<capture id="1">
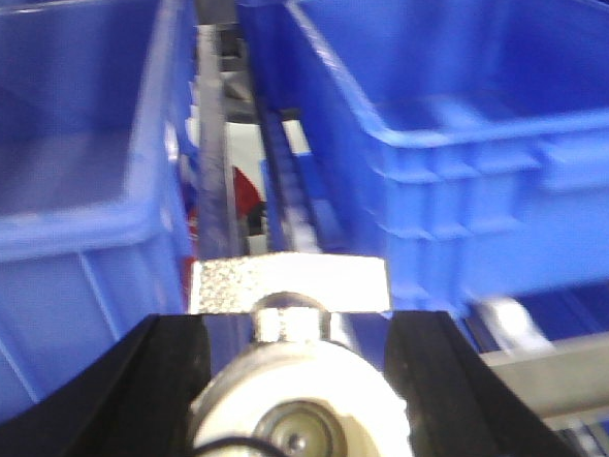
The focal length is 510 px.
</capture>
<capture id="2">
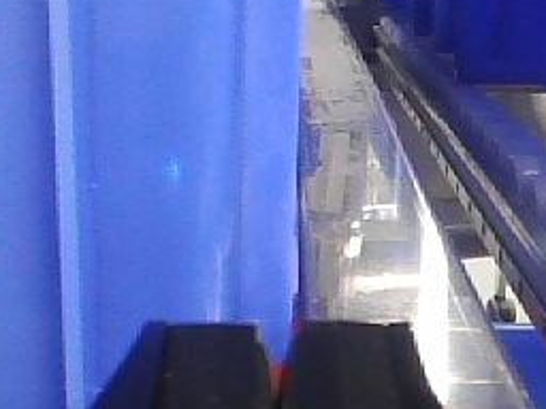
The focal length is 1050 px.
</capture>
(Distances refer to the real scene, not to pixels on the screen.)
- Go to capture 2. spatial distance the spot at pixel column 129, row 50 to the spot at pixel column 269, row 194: 4.7 cm
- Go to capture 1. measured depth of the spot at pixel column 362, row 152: 37.1 cm
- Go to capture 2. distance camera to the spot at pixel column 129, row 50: 17.9 cm
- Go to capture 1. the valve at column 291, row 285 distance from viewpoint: 11.7 cm
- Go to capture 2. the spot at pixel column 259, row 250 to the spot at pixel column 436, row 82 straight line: 43.2 cm
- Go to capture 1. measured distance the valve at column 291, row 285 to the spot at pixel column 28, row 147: 63.8 cm
